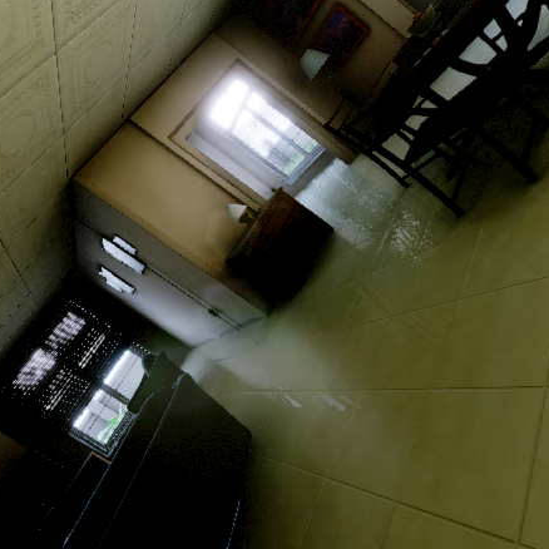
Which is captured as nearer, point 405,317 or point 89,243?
point 405,317

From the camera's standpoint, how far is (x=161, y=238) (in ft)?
15.0

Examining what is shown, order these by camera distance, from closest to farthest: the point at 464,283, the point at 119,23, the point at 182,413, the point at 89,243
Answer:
1. the point at 464,283
2. the point at 182,413
3. the point at 119,23
4. the point at 89,243

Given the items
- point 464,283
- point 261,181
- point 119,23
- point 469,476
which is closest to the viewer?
point 469,476

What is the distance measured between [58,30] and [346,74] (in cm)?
470

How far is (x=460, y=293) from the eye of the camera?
215 cm

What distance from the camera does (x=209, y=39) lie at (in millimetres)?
5638

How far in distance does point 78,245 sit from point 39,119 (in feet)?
11.7

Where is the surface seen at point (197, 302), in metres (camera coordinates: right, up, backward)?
(-1.11, -0.40, -5.58)

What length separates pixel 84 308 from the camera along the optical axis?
7.58m

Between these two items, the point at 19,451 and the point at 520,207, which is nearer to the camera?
the point at 520,207

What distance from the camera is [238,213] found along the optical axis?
4.58 meters

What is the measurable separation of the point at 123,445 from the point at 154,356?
10.3 feet

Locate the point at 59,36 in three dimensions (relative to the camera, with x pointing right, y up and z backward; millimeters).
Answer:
(-1481, 1634, -2586)

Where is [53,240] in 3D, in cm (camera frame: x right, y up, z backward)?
(-299, 46, -510)

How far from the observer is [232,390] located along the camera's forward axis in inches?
169

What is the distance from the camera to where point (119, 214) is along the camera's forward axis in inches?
178

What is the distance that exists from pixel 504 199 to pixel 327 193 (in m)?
4.11

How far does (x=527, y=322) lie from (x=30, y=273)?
5506 millimetres

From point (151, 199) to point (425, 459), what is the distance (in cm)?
397

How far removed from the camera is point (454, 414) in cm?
171

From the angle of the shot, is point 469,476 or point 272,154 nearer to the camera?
point 469,476

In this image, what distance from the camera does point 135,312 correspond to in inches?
317
